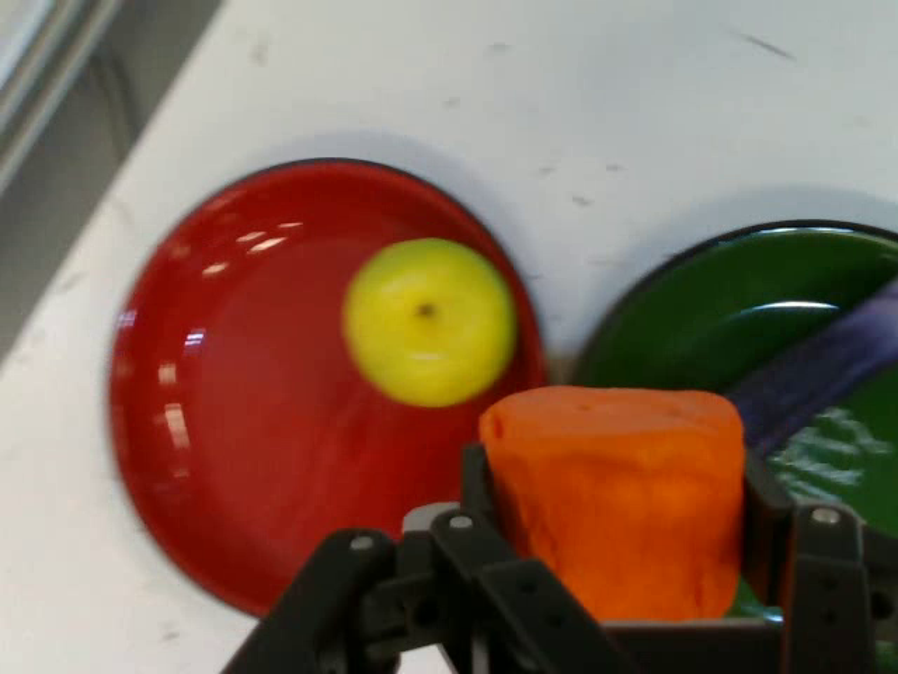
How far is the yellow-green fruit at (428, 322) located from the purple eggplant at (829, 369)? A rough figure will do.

roughly 0.18m

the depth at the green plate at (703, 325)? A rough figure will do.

Estimated at 0.42m.

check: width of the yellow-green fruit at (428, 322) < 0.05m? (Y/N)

N.

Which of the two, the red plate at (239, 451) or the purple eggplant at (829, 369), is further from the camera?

The red plate, it's more distant.

